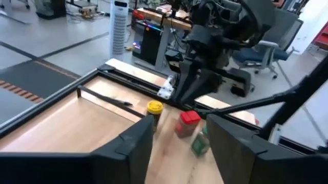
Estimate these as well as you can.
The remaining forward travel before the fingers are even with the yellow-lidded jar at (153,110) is 13.7 inches.
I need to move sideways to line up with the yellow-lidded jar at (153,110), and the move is 1.8 inches left.
